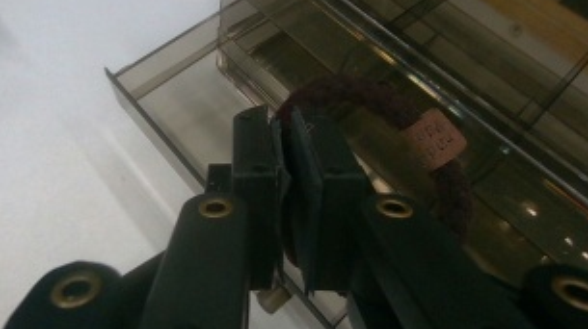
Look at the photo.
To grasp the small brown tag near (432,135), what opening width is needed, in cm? Roughly 1.1 cm.
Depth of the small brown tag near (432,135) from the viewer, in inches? Roughly 3.7 in.
